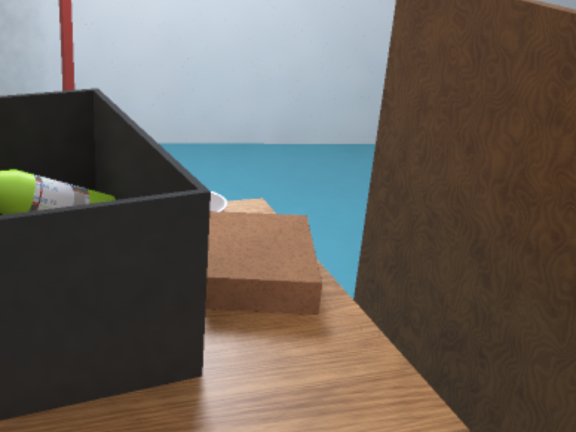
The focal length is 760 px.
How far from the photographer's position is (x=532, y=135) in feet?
3.249

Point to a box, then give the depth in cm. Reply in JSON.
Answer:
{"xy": [262, 263], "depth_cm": 98.2}

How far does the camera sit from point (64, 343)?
0.723m

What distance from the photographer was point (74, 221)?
0.677 meters

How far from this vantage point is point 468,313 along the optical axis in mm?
1141

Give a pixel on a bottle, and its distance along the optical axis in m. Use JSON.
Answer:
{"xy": [14, 189], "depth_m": 0.902}

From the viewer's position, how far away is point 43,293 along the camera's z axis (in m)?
0.690

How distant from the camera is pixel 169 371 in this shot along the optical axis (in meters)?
0.802
